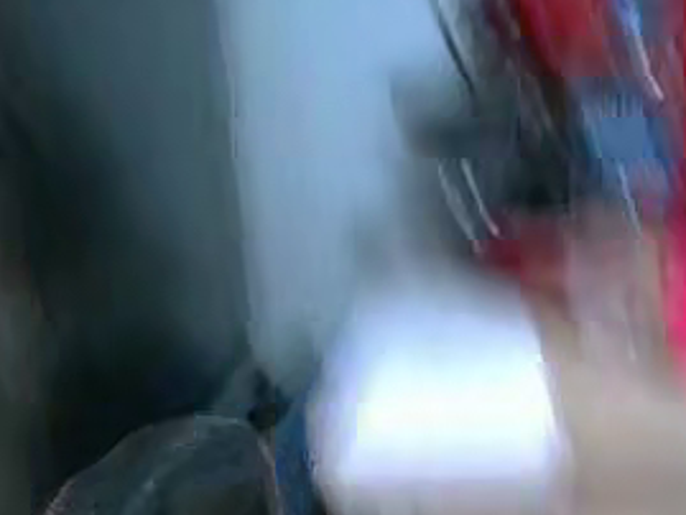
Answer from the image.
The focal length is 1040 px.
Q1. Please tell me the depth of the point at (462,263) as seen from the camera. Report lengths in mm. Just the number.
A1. 787

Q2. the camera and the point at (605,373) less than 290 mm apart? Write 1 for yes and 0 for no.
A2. 0

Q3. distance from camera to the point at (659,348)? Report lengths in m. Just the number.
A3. 0.518

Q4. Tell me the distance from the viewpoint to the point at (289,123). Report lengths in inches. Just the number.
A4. 38.2

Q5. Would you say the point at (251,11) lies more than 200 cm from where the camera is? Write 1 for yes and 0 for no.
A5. 0

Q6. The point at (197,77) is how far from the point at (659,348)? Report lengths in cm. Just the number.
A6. 49.1

